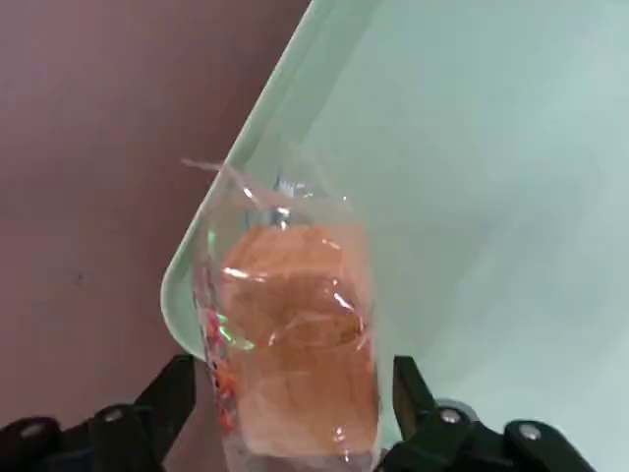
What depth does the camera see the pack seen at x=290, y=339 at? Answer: approx. 131 millimeters
